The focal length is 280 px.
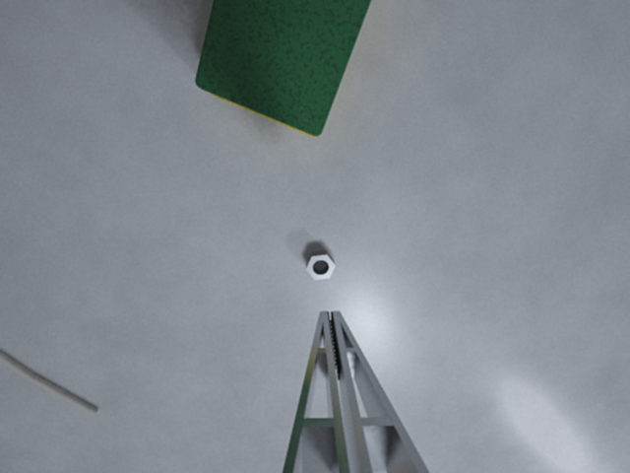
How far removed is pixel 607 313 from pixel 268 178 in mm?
315

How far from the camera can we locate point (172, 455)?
27.6cm

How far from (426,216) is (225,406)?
0.803ft

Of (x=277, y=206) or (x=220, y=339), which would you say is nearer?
(x=277, y=206)

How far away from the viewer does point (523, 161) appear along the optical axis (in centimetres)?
20.1

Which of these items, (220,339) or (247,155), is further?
(220,339)

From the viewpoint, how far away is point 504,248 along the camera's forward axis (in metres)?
0.222

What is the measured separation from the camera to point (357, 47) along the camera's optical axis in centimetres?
17.4

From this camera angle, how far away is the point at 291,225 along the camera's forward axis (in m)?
0.208

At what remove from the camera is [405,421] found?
10.88 inches

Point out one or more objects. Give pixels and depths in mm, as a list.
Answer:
- nut [320, 272]: 215 mm
- sponge [281, 56]: 143 mm

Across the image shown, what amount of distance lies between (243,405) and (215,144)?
0.230 metres

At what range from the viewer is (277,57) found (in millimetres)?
143

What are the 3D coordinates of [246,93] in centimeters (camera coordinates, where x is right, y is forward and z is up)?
(-3.6, 14.7, 7.5)

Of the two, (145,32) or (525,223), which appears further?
(525,223)

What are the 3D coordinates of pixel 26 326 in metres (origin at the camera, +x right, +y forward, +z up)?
(-0.231, 0.224, -0.072)

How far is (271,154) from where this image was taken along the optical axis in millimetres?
191

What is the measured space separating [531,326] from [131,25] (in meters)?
0.371
